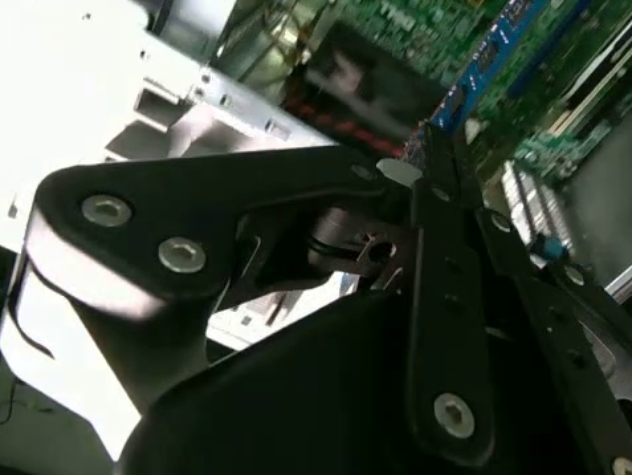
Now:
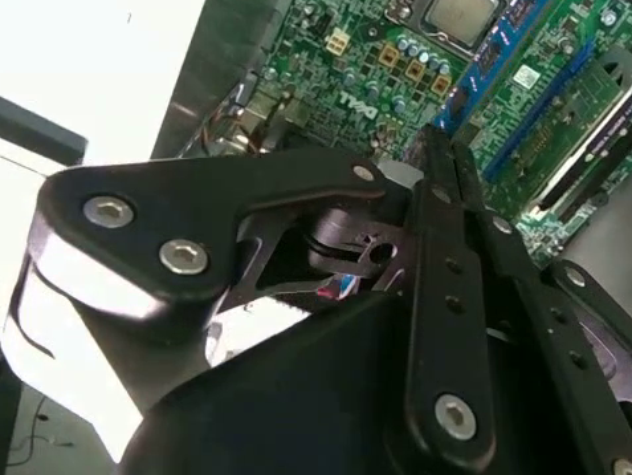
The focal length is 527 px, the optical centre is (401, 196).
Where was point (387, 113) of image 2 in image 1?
[424, 24]
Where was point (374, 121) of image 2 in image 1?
[410, 33]
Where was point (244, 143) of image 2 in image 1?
[293, 40]
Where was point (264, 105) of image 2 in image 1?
[311, 6]
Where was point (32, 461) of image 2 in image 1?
[8, 424]
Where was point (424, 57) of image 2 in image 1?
out of view
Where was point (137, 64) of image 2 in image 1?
out of view
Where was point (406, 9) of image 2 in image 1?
out of view
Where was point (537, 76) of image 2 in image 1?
out of view
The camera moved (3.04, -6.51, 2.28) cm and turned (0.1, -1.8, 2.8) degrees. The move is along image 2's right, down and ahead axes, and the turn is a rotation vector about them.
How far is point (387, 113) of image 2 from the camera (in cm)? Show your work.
Same point in image 1: (424, 24)
Lens distortion: small
Without the rotation = (424, 24) rotated by (-0.1, 1.8, -2.8) degrees = (432, 23)
Shift in y = 23 - 113 = -90 px
Pixels from centre = 23 - 196 = -173 px
Depth = (focal length · move down - pixels from centre · move ahead) / shift = (527 · (-6.51) - (-173) · 2.28) / (-90) = (-3430.77 - (-394.44)) / (-90) = -3036.33 / (-90) = 33.7 cm
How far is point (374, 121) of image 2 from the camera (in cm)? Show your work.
Same point in image 1: (410, 33)
Lens distortion: small
Without the rotation = (410, 33) rotated by (-0.1, 1.8, -2.8) degrees = (419, 33)
Shift in y = 33 - 121 = -88 px
Pixels from centre = 33 - 196 = -163 px
Depth = (focal length · move down - pixels from centre · move ahead) / shift = (527 · (-6.51) - (-163) · 2.28) / (-88) = (-3430.77 - (-371.64)) / (-88) = -3059.13 / (-88) = 34.8 cm
